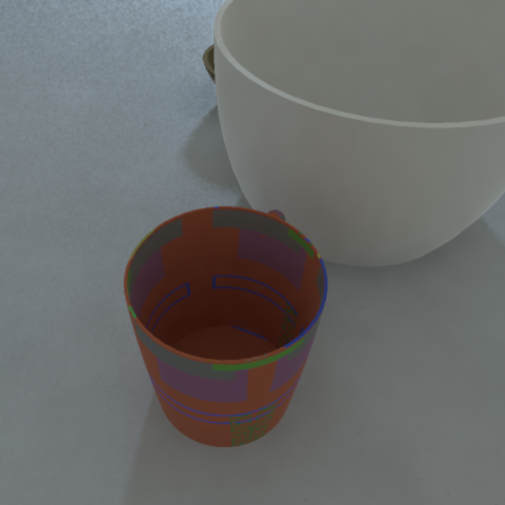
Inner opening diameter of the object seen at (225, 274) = 0.094 m
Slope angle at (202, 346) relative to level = 0°
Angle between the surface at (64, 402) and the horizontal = 0°
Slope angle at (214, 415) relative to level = 86°
